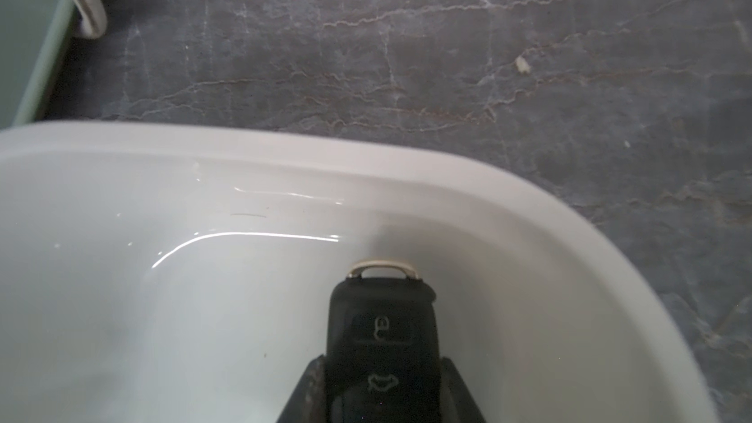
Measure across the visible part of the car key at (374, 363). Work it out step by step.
Real size ≈ 3.2 cm
Opposite edges: (325, 363), (439, 363)
Apparent size = 439 − 325 = 114 px
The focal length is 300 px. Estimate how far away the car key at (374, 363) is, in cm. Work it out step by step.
Distance from the camera = focal length × real size / apparent size = 300 × 3.2 / 114 = 8.4 cm
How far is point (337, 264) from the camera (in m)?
0.11
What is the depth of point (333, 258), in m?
0.11
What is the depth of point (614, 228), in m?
0.11
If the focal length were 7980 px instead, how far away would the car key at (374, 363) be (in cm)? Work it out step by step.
Distance from the camera = focal length × real size / apparent size = 7980 × 3.2 / 114 = 224.0 cm
